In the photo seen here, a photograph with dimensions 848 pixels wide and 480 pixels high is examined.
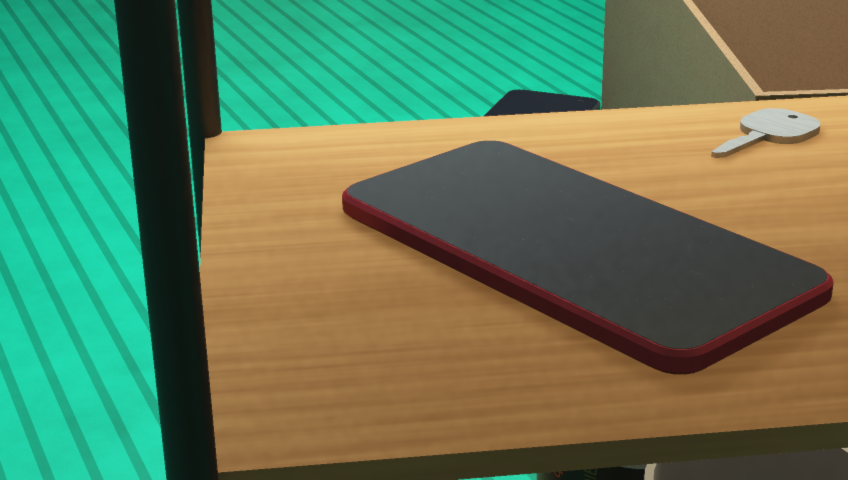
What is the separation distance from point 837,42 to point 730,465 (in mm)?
639

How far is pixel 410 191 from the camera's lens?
1.694 feet

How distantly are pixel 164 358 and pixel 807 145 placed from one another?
0.31m

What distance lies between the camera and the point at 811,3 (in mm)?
1082

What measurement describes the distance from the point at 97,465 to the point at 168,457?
0.37 meters

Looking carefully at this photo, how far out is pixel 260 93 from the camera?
120.0cm

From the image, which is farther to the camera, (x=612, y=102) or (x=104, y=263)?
(x=612, y=102)

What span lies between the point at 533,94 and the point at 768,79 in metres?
0.18

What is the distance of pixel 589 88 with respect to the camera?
3.932 feet

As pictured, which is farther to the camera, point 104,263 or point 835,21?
point 835,21

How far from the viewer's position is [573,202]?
50.6 centimetres

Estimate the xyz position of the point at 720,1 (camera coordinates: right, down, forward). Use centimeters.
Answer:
(21.6, -17.4, 107.7)

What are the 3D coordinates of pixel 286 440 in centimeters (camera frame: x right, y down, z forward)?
(-3.6, 5.3, 39.0)

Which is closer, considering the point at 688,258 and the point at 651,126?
the point at 688,258

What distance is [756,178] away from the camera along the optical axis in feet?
1.78

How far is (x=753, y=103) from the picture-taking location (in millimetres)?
614

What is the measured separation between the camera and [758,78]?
1.10 metres
